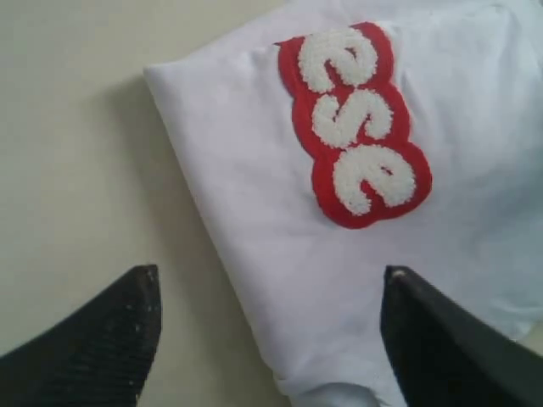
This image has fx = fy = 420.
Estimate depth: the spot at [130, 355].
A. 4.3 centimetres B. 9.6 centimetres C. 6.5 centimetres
B.
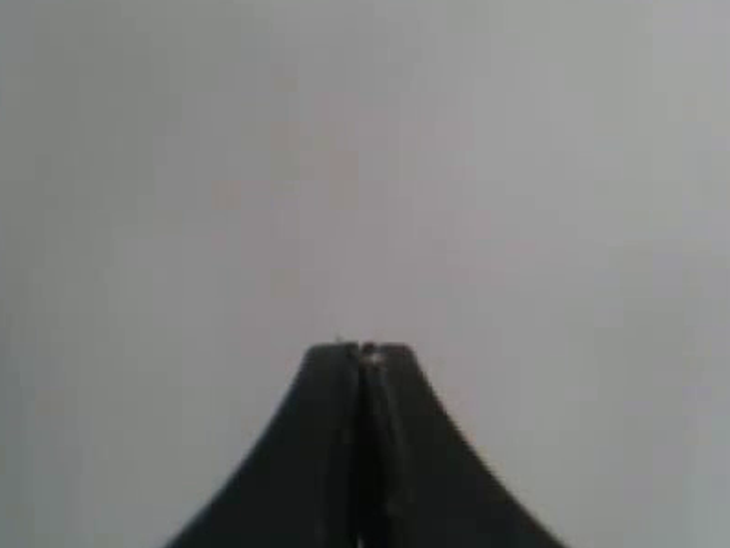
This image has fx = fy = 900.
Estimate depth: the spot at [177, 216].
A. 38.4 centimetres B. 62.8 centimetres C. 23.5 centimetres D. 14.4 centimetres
B.
